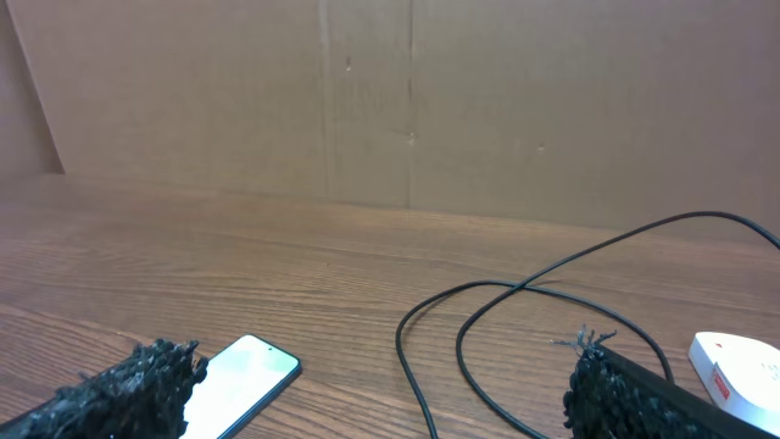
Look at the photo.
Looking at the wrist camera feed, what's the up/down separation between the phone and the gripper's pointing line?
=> 18.8 cm down in the wrist view.
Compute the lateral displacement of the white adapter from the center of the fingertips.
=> 24.6 cm to the right, roughly.
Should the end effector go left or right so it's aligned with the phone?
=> I'm going with left.
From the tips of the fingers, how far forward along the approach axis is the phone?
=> 18.0 cm in the pointing direction.
